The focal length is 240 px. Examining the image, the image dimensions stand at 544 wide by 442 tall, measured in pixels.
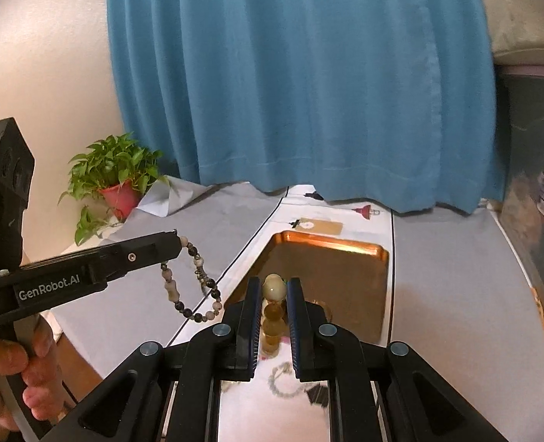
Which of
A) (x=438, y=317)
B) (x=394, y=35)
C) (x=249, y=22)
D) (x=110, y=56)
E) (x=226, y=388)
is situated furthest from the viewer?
(x=110, y=56)

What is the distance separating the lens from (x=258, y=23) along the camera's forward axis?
1.530 feet

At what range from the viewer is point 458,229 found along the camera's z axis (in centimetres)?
46.3

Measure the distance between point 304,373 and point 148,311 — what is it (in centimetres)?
42.7

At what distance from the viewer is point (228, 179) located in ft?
2.674

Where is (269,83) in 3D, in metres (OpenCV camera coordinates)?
(-0.006, -0.370, 0.565)

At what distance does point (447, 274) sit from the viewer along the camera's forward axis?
0.362m

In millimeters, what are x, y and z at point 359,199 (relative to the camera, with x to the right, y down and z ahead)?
(255, -62, 660)

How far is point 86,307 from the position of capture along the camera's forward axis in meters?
0.395

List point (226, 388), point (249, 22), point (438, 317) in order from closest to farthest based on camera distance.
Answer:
point (226, 388), point (438, 317), point (249, 22)

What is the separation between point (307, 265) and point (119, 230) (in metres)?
0.644

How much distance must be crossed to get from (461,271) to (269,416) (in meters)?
0.431

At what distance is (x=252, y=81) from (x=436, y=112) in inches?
18.43

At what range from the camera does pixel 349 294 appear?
381mm

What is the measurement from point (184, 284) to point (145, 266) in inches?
13.67

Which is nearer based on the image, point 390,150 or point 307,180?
point 390,150

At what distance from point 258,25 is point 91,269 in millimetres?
665

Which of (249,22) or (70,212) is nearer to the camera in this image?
(249,22)

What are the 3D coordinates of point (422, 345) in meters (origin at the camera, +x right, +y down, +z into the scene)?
(0.221, 0.183, 0.261)

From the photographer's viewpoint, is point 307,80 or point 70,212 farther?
point 70,212

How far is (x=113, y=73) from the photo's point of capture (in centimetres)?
67.5

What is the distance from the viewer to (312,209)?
2.127 feet

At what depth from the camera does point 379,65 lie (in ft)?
1.317
